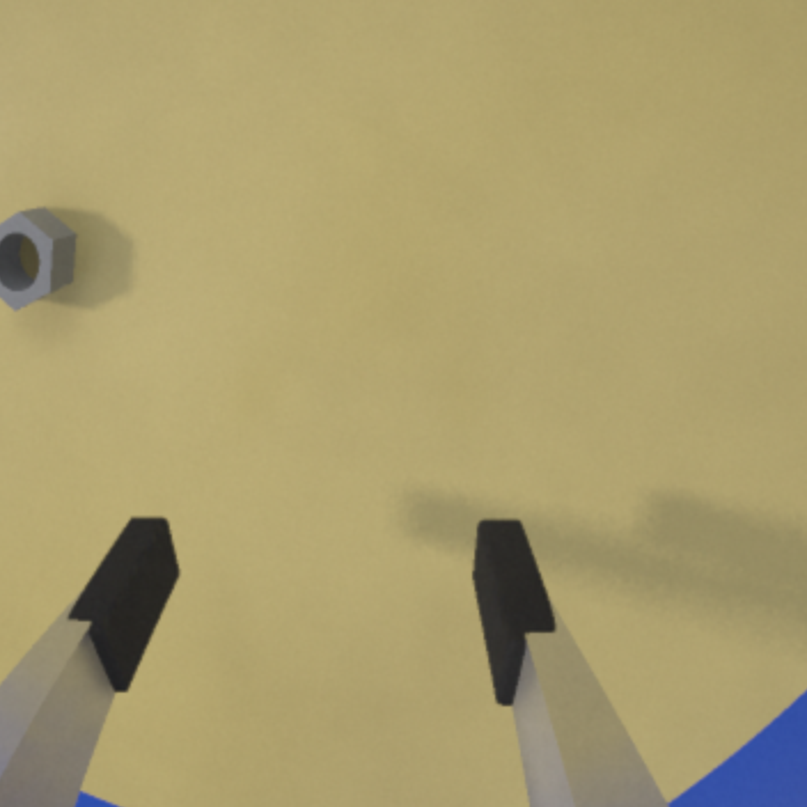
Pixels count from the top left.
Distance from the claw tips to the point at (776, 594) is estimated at 12.2 centimeters.
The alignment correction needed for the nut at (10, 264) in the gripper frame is 6.1 centimeters to the left and 4.5 centimeters up.
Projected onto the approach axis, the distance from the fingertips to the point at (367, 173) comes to 2.6 centimeters.
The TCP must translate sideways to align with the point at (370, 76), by 0.8 centimeters to the right.
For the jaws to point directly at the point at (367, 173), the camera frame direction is up.
